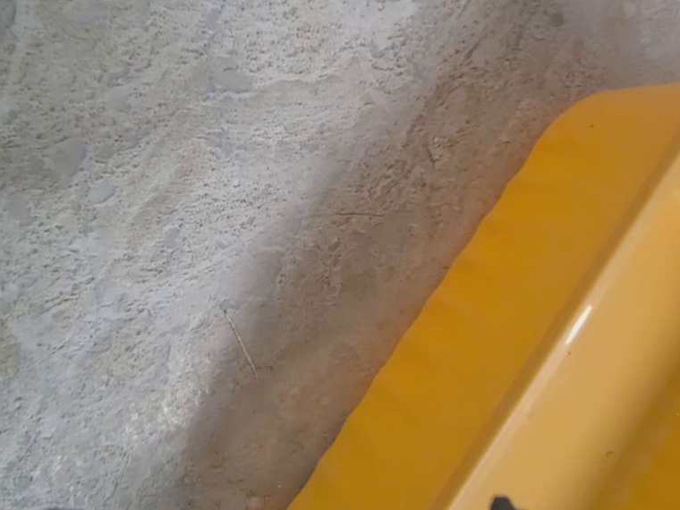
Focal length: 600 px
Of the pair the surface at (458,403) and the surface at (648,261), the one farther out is the surface at (648,261).
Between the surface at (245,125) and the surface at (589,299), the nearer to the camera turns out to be the surface at (589,299).
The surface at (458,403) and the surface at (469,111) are 9.0 cm apart.
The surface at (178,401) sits 18.2 cm from the camera.
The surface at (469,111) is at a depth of 20.2 cm.
